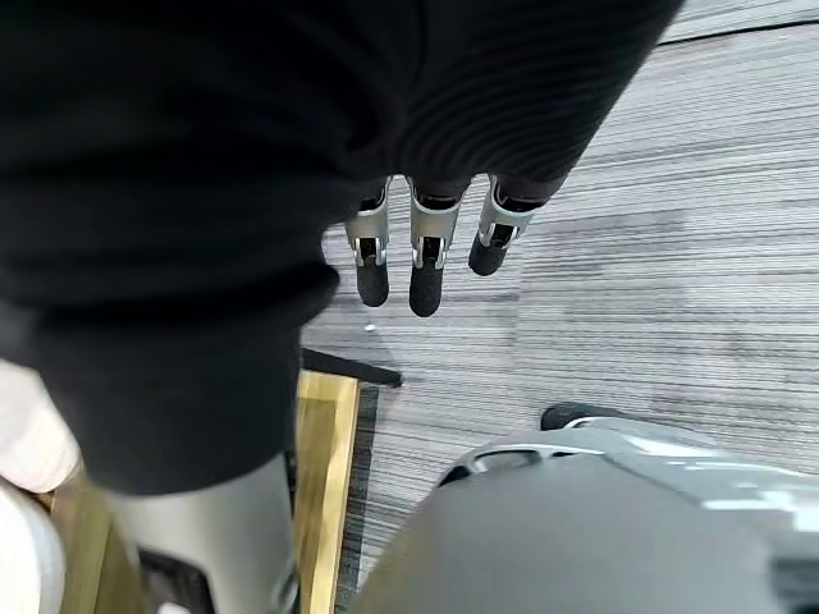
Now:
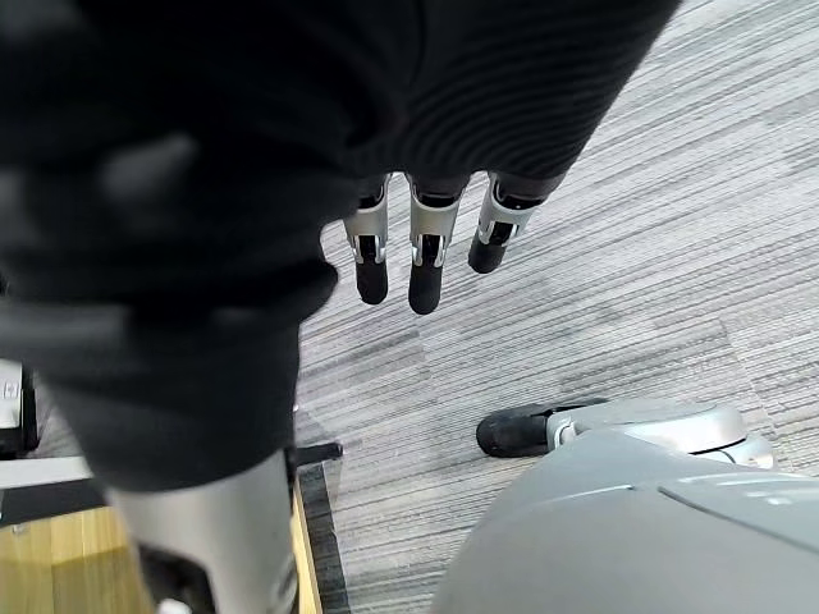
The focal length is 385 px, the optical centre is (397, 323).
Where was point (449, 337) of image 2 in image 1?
[550, 312]
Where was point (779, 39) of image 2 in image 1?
out of view
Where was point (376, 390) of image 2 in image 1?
[454, 339]
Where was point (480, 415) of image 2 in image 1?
[553, 400]
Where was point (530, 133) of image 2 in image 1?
on the gripper
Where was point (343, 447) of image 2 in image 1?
[405, 379]
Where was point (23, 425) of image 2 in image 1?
hidden
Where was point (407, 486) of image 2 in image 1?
[454, 437]
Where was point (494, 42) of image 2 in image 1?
on the gripper
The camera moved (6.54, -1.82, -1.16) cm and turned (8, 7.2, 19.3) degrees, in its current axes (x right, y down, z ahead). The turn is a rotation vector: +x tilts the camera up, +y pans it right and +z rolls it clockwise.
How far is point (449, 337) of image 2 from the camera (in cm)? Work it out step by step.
Same point in image 1: (550, 312)
Lens distortion: small
Without the rotation = (550, 312) rotated by (-8, -7.2, -19.3) degrees = (494, 324)
Disparity in x = 494 - 449 = 45 px
Pixels from centre = 494 - 397 = 97 px
Depth = (focal length * move right - pixels from centre * move ahead) / disparity = (385 * 6.54 - 97 * (-1.16)) / 45 = (2517.9 - (-112.52)) / 45 = 2630.42 / 45 = 58.5 cm
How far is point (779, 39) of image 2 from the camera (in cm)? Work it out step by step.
Same point in image 1: out of view, so can't triangulate
Estimated depth: about 49.3 cm
